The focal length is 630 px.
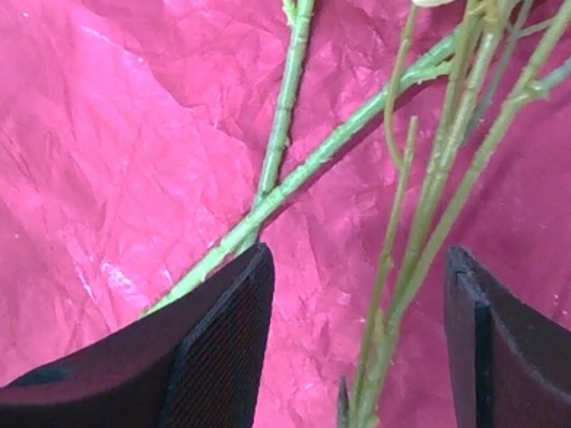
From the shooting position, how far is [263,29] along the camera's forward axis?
0.625 ft

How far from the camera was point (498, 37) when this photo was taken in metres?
0.16

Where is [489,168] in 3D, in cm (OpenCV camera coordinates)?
(6.1, -1.3, 18.1)

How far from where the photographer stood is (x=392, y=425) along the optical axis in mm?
199

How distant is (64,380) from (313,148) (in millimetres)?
128

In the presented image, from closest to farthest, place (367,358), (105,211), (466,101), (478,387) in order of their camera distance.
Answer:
(478,387) < (466,101) < (367,358) < (105,211)

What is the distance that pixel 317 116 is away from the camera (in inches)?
7.50

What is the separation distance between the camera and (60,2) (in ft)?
0.66

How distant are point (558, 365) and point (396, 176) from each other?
0.12 metres

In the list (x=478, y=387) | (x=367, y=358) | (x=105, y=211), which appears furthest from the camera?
(x=105, y=211)

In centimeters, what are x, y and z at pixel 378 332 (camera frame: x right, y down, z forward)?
(2.8, 3.4, 18.2)

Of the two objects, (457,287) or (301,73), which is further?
(301,73)

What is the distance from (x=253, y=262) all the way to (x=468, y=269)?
1.71 inches

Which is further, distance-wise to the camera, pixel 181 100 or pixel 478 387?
pixel 181 100

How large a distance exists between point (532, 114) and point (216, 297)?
0.12 metres

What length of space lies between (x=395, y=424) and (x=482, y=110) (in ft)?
0.33

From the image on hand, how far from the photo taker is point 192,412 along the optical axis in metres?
0.09

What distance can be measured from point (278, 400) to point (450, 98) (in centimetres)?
11.1

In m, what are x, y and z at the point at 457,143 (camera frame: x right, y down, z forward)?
(0.046, -0.019, 0.163)

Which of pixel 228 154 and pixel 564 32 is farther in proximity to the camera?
pixel 228 154

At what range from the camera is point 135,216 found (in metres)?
0.21

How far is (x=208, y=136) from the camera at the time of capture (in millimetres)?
199

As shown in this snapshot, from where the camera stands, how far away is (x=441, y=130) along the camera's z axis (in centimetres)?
16.2
